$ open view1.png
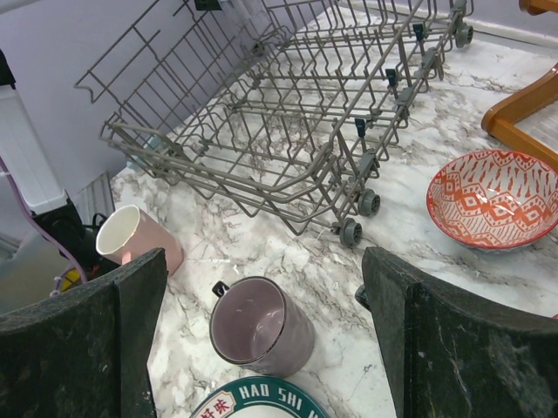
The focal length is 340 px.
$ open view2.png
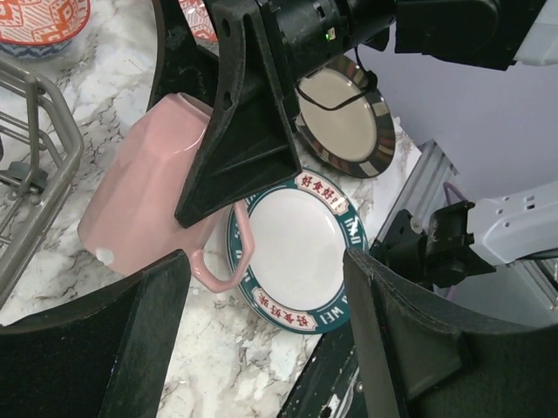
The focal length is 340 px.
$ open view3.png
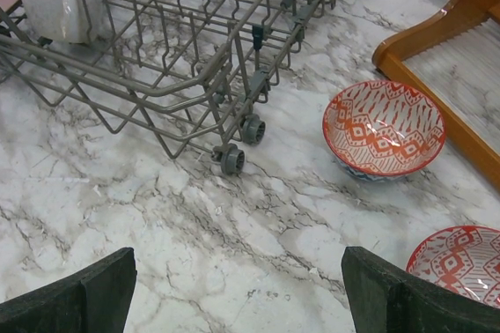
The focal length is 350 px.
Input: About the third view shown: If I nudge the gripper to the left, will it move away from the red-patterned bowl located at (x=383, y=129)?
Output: Yes.
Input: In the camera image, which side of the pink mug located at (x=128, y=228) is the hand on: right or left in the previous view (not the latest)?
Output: Right.
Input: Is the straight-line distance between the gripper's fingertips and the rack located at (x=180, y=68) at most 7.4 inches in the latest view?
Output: No.
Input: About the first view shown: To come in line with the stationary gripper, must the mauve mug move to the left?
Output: No.
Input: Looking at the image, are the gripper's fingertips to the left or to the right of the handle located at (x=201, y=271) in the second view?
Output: Right.
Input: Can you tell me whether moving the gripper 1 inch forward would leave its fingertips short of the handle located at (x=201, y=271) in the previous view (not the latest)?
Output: Yes.
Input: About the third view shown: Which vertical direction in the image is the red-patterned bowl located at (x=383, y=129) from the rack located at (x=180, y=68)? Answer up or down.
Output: Down.
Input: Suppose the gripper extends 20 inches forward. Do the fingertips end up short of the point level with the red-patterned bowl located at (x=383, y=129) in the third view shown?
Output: No.
